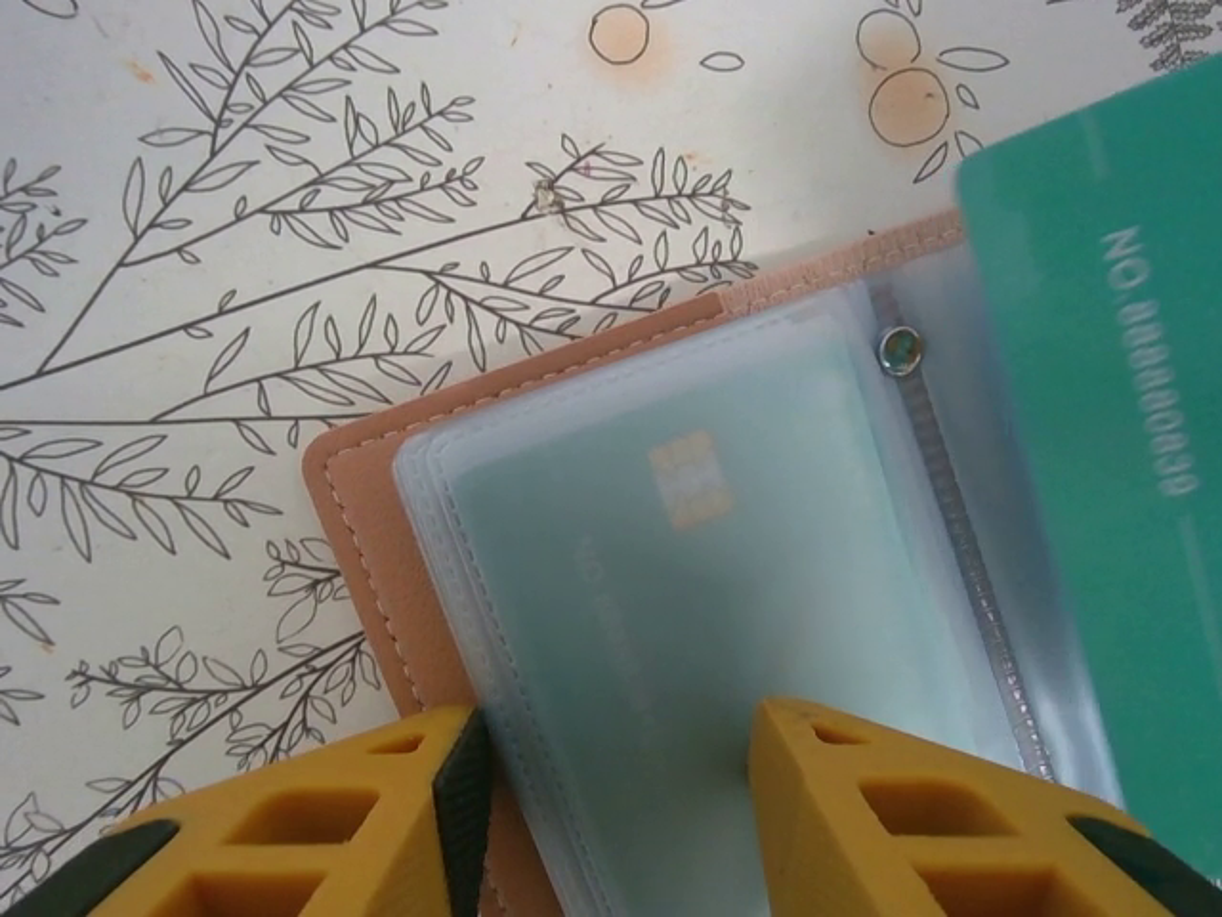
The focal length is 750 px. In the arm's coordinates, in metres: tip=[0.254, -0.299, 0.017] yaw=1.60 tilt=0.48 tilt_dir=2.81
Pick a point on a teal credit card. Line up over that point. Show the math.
Teal credit card: at (1142, 497)
Where the gripper would land: (618, 738)
Gap right in the picture: about 0.053 m
Gap up in the picture: about 0.029 m
Picture right, in the arm's axes = (cos(yaw), sin(yaw)) = (cos(1.60), sin(1.60)) = (-0.029, 1.000)
Picture up, in the arm's axes = (-sin(yaw), cos(yaw)) = (-1.000, -0.029)
Move = gap right * picture right + gap up * picture up = 0.053 * (-0.029, 1.000) + 0.029 * (-1.000, -0.029) = (-0.031, 0.052) m
Goal = tip + move = (0.254, -0.299) + (-0.031, 0.052) = (0.223, -0.247) m
Distance to move = sqrt((-0.031)^2 + 0.052^2) = 0.061 m
Lined up already (within 0.02 m)? 0.061 >= 0.02, so no
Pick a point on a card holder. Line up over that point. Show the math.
Card holder: at (961, 535)
Where the gripper would land: (618, 738)
Gap right in the picture: about 0.049 m
Gap up in the picture: about 0.024 m
Picture right, in the arm's axes = (cos(yaw), sin(yaw)) = (cos(1.60), sin(1.60)) = (-0.029, 1.000)
Picture up, in the arm's axes = (-sin(yaw), cos(yaw)) = (-1.000, -0.029)
Move = gap right * picture right + gap up * picture up = 0.049 * (-0.029, 1.000) + 0.024 * (-1.000, -0.029) = (-0.025, 0.048) m
Goal = tip + move = (0.254, -0.299) + (-0.025, 0.048) = (0.229, -0.251) m
Distance to move = sqrt((-0.025)^2 + 0.048^2) = 0.054 m
Lined up already (within 0.02 m)? 0.054 >= 0.02, so no
